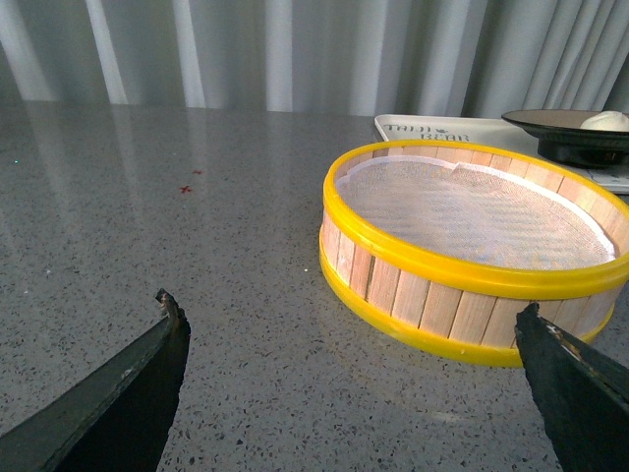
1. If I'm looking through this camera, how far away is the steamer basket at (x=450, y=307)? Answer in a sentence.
Seen from the camera, the steamer basket at (x=450, y=307) lies at a depth of 219 millimetres.
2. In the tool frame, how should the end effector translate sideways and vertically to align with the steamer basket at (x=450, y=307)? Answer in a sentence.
The sideways and vertical offset from the gripper's axis to the steamer basket at (x=450, y=307) is 68 millimetres right and 72 millimetres down.
